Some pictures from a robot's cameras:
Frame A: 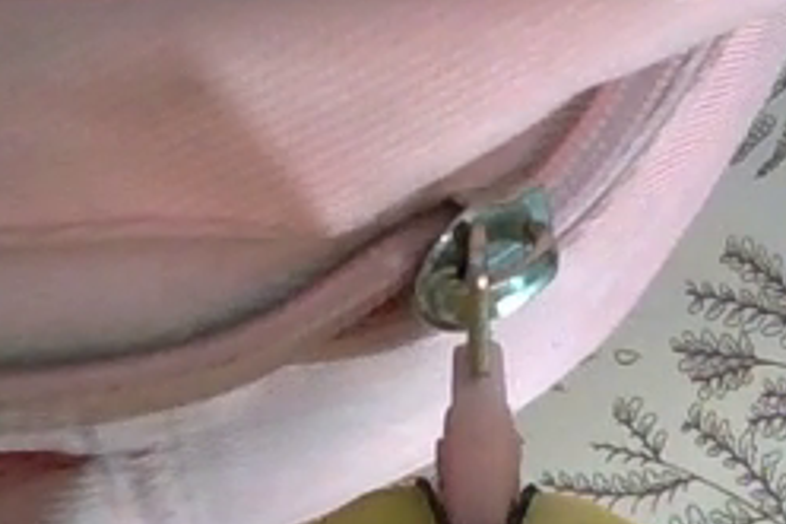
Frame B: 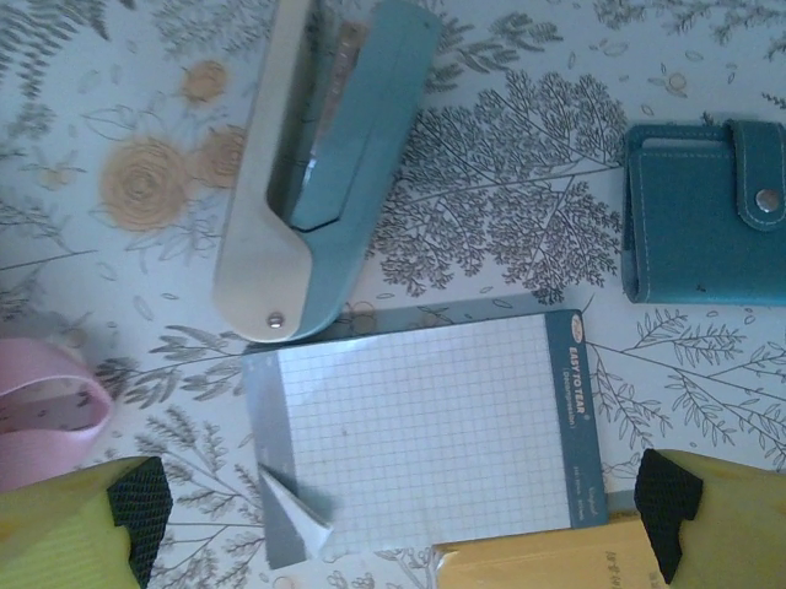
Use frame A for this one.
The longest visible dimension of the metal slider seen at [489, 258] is 1.5cm.
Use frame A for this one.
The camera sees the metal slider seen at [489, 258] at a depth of 11.1cm.
